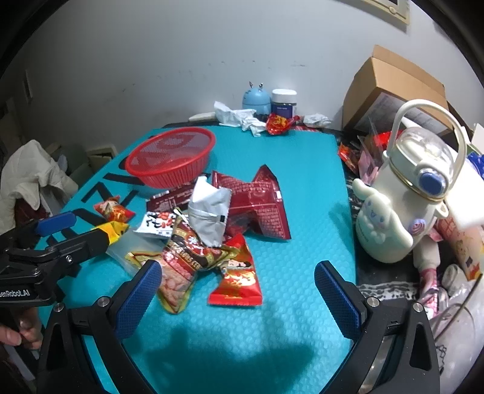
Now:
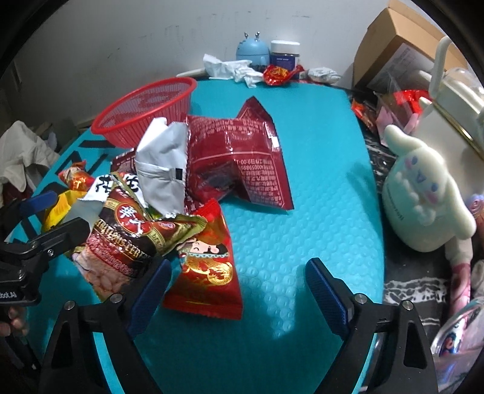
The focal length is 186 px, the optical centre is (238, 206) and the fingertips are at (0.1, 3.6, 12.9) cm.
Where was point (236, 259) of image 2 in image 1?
[256, 271]
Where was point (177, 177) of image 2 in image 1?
[221, 220]
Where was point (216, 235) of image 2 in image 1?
[242, 256]
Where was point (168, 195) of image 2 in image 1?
[211, 231]
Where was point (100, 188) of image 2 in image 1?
[150, 223]
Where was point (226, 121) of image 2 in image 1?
[249, 185]
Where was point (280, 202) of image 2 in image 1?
[282, 235]
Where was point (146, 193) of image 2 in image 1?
[196, 228]
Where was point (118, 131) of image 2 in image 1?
[155, 176]
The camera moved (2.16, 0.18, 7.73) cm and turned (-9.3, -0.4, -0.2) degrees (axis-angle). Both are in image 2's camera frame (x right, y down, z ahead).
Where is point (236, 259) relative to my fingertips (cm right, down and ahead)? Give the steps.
Match in image 1: (256, 271)
Lens distortion: too large to triangulate
Estimated depth ≈ 13.2 cm
Right of the camera ≈ -0.2 cm
Down from the camera ≈ 3.9 cm
Offset = (right, down, depth) − fingertips = (-0.2, 3.9, 13.2) − (0.1, 3.6, 12.9) = (-0.3, 0.3, 0.3) cm
If I closed now, would that point be between the fingertips? yes
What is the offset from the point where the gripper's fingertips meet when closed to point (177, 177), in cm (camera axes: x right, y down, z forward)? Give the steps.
Match in image 1: (221, 220)
Lens distortion: small
Without the rotation = (221, 220) rotated by (9.3, 0.4, 0.2) degrees = (222, 190)
Disparity in x = 222 − 177 = 45 px
Pixels from centre = 222 − 238 = -16 px
Depth = (focal length × move right − pixels from centre × move ahead) / disparity = (186 × 2.16 − (-16) × 7.73) / 45 = (401.76 − (-123.68)) / 45 = 525.44 / 45 = 11.7 cm
Right of the camera ≈ -4.0 cm
Down from the camera ≈ -1.9 cm
Offset = (right, down, depth) − fingertips = (-4.0, -1.9, 11.7) − (0.1, 3.6, 12.9) = (-4.1, -5.5, -1.2) cm
If I closed now, would that point be between the fingertips? no
